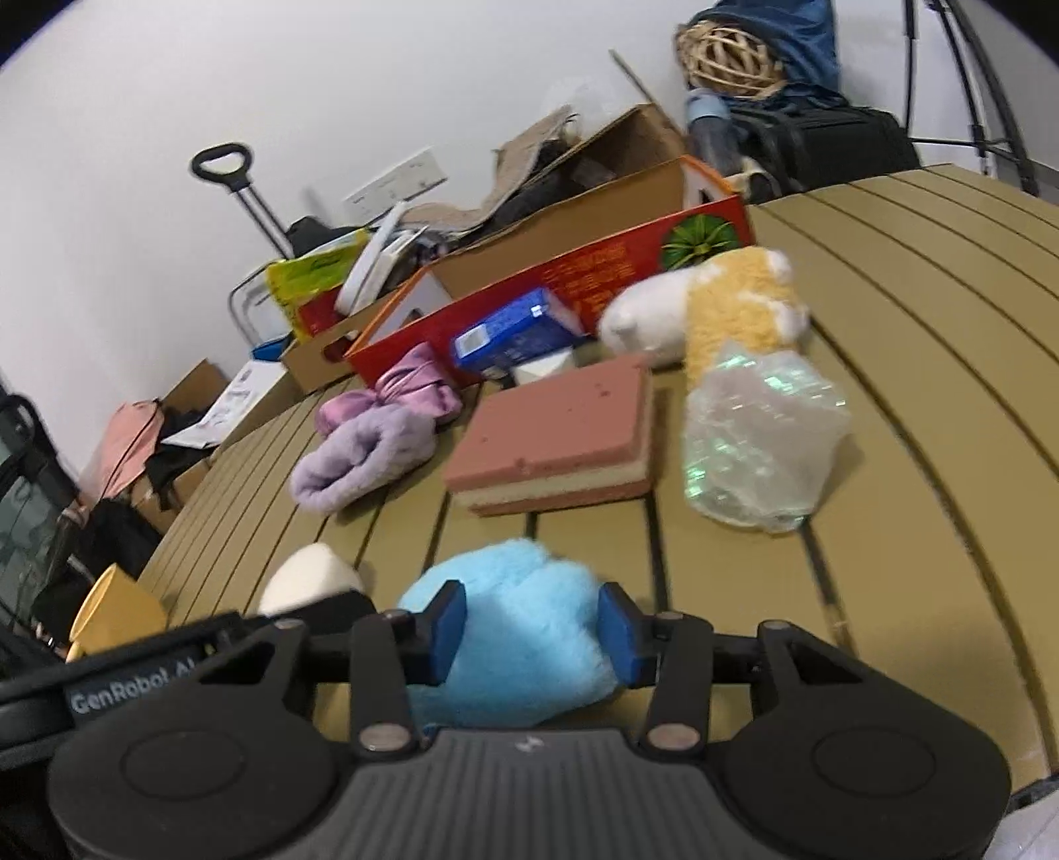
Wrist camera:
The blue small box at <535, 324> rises 5.8 cm from the work surface.
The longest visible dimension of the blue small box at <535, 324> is 8.4 cm.
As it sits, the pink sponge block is 3.3 cm tall.
